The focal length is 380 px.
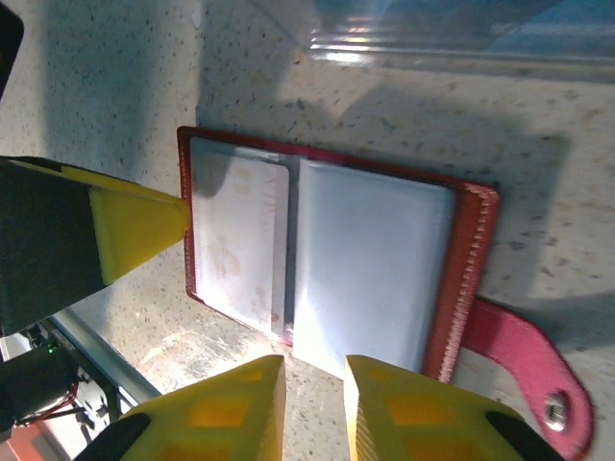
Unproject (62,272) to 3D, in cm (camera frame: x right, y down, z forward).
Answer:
(-8.3, 1.3, 12.6)

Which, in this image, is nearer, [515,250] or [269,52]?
[515,250]

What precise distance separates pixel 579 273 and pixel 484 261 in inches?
1.05

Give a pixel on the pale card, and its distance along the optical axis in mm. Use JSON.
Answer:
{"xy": [235, 230], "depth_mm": 187}

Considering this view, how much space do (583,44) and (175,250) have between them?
0.223 metres

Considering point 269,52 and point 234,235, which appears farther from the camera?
point 234,235

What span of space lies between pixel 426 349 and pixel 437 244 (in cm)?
4.3

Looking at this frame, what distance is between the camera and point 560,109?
105mm

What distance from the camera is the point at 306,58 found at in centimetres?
14.8

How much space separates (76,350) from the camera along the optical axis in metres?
0.416

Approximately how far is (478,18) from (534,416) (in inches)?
5.32

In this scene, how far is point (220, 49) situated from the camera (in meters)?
0.173

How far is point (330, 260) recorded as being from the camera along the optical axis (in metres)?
0.157

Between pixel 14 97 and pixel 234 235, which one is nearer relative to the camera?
pixel 234 235

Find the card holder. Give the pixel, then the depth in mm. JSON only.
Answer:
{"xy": [362, 256], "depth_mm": 147}

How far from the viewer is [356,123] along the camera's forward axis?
143mm

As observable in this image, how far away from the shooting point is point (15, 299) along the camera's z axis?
0.401ft

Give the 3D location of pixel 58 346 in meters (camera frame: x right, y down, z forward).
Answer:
(-0.284, 0.127, 0.422)

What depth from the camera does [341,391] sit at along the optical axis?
18.8cm
